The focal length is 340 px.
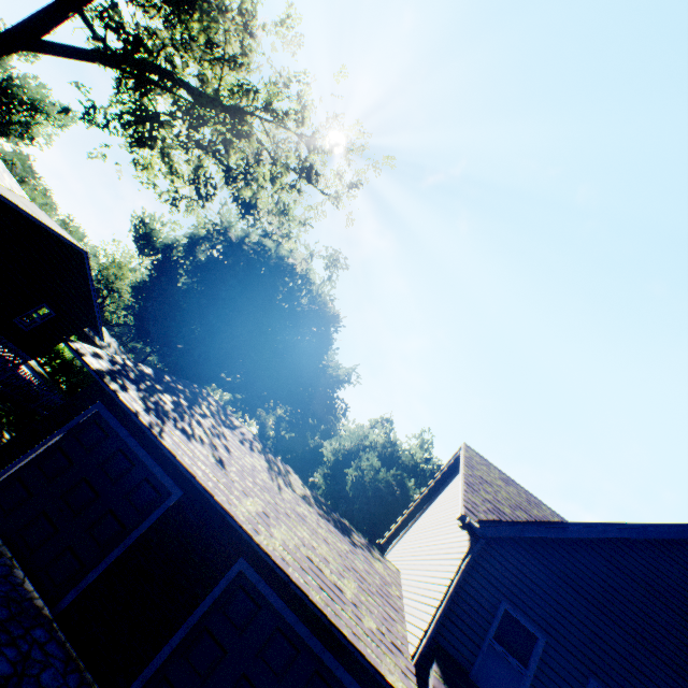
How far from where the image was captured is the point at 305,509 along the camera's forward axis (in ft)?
34.5

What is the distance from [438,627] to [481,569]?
1556 mm

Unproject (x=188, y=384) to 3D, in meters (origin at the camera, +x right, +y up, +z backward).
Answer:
(-6.10, -1.58, -13.50)

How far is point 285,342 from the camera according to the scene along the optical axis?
130 ft

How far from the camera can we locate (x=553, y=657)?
719 cm

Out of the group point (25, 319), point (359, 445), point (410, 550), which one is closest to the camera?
point (410, 550)

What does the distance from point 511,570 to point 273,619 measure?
213 inches

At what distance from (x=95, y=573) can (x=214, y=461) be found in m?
3.05

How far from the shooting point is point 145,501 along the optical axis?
8.02m

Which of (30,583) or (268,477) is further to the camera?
(268,477)

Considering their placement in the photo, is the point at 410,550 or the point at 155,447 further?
the point at 410,550

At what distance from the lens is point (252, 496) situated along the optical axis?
8.37m

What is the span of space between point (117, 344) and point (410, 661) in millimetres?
61157

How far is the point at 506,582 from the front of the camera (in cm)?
783

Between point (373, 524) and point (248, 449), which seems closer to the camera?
point (248, 449)

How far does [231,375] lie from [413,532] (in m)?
28.0

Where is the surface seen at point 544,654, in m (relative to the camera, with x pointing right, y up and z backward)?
(4.20, -6.49, -7.20)

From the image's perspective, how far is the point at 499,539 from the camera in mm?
8289

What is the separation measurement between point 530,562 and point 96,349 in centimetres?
1227

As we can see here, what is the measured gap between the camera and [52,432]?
8.58 metres

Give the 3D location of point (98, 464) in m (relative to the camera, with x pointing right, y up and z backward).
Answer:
(-5.96, -2.93, -8.34)

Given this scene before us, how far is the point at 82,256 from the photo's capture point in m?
18.9

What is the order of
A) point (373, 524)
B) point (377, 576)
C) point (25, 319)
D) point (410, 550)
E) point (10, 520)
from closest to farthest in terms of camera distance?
point (10, 520) < point (377, 576) < point (410, 550) < point (25, 319) < point (373, 524)
